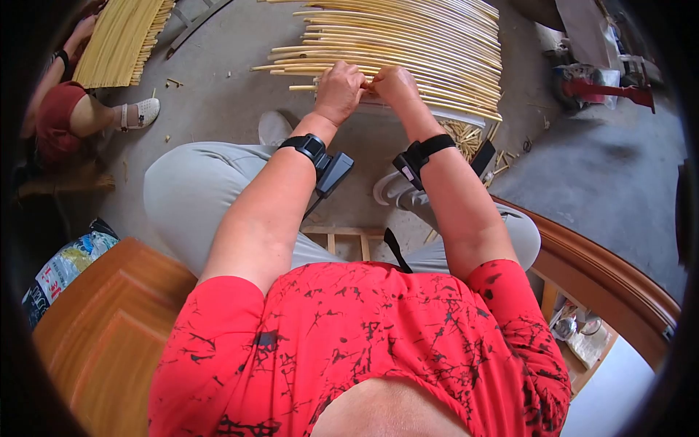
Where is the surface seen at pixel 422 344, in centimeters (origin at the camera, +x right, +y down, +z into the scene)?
(6.1, 11.0, 16.2)

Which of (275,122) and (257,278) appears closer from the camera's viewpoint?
(257,278)

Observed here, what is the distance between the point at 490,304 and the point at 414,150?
0.229 meters

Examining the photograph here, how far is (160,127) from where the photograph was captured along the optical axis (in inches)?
19.43

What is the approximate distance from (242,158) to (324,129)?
0.428 feet

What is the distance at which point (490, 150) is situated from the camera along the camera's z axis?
2.361ft

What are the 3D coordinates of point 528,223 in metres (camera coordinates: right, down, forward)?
(0.345, 0.016, 0.335)

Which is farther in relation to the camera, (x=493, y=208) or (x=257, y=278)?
(x=493, y=208)

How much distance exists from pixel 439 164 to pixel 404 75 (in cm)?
15.9

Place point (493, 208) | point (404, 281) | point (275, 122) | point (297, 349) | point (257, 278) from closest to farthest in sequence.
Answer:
point (297, 349)
point (257, 278)
point (404, 281)
point (493, 208)
point (275, 122)

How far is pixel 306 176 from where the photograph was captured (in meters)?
0.290

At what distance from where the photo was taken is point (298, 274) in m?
0.203

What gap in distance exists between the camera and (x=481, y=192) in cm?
25.2

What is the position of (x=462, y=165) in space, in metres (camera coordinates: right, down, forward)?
(0.145, -0.066, 0.261)

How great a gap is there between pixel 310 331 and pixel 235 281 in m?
0.077

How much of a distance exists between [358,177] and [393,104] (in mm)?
378

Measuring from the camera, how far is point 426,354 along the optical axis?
0.154m

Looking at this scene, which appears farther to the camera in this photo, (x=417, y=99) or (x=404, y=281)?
(x=417, y=99)

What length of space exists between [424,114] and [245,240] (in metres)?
0.283

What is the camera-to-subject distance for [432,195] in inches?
11.83

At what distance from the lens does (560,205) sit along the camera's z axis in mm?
467

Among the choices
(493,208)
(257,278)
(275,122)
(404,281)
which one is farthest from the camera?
(275,122)

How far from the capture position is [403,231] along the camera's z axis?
75.9 cm
